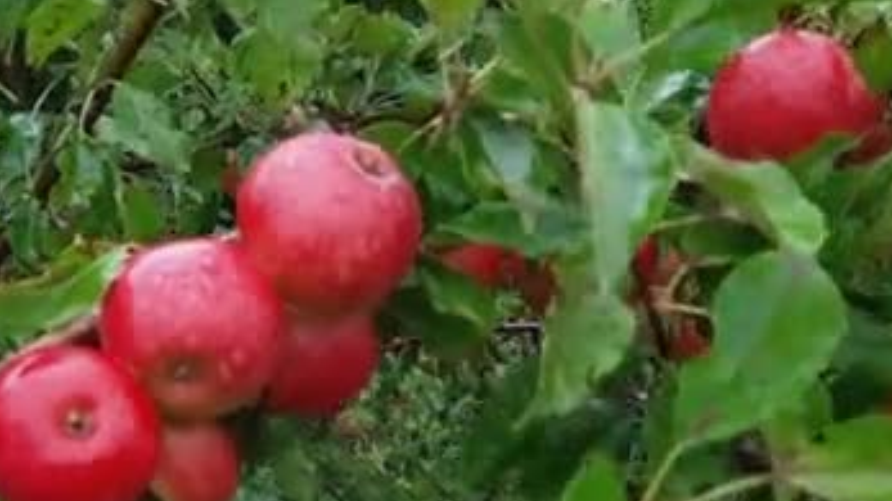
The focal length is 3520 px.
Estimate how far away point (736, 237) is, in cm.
135.9
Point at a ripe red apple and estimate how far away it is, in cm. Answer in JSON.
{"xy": [68, 435], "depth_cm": 125.9}
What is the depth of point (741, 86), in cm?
141.0
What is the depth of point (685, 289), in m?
1.418
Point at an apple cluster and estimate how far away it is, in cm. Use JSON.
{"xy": [173, 355], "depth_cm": 129.2}
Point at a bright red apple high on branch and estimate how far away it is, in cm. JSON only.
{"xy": [194, 327], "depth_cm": 127.2}
